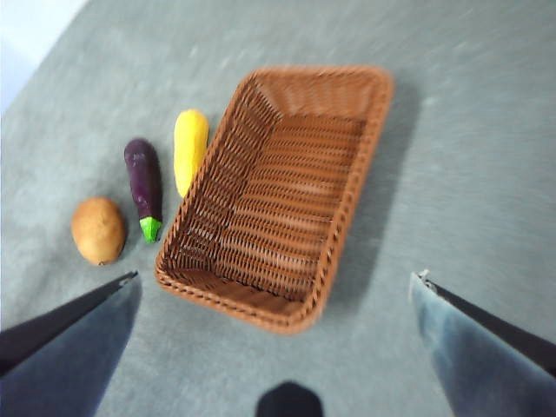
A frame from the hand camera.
A grasp on the eggplant at pixel (140, 154) requires a jaw opening of about 3.9 cm.
Based on the photo, the length of the potato at pixel (97, 221) is estimated at 8.6 cm.
Between the brown wicker basket at pixel (252, 248) and the eggplant at pixel (140, 154), the object deeper in the scene is the eggplant.
Looking through the camera, the potato at pixel (97, 221) is about 48.6 cm away.
The brown wicker basket at pixel (252, 248) and the eggplant at pixel (140, 154) sit about 22.4 cm from each other.
